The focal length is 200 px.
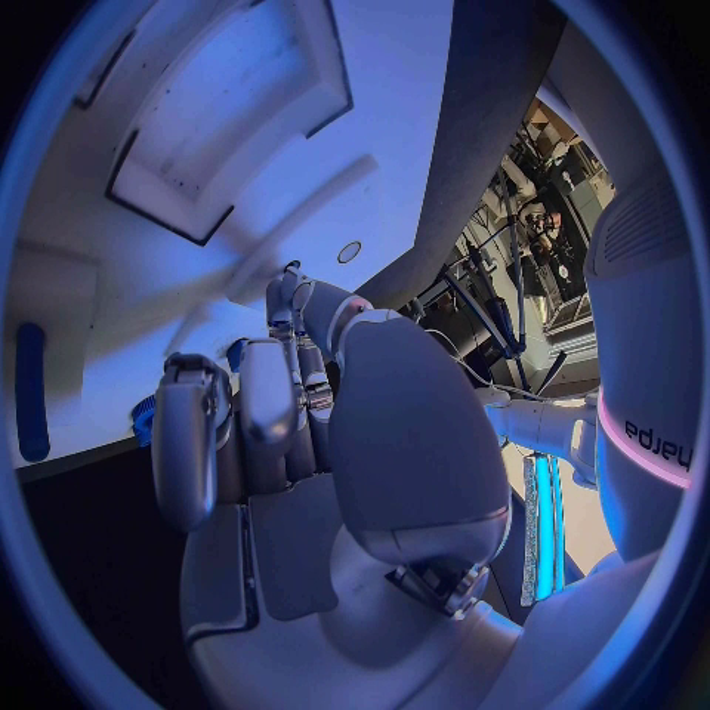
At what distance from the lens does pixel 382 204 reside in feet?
0.438

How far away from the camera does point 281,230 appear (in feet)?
0.327

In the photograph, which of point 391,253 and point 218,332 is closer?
point 218,332

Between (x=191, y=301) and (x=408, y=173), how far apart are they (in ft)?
0.530

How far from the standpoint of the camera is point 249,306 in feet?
0.441

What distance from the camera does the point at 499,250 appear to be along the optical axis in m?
2.148

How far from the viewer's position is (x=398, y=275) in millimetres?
326

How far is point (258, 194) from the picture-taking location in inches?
2.93

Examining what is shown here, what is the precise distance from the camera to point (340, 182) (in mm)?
94

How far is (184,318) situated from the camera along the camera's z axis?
0.332 feet

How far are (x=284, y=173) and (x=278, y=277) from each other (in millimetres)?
62

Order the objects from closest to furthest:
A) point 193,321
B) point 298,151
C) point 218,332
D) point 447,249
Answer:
point 298,151 < point 193,321 < point 218,332 < point 447,249

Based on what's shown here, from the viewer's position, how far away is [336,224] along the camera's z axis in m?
0.119

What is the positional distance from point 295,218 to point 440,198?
0.167 metres

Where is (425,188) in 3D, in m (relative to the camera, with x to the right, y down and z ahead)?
(0.067, -0.118, 0.146)

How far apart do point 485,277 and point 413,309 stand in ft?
2.400

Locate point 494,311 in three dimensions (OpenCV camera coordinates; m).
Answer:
(0.530, -0.125, 0.606)

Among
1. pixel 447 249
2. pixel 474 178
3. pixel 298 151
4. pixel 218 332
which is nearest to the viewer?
pixel 298 151

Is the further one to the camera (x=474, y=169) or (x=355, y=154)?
(x=474, y=169)

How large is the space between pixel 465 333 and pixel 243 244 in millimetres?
1626

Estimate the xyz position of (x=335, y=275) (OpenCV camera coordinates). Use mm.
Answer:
(-14, -59, 180)

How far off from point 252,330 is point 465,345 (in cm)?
160.8

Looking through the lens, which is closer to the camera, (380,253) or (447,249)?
(380,253)
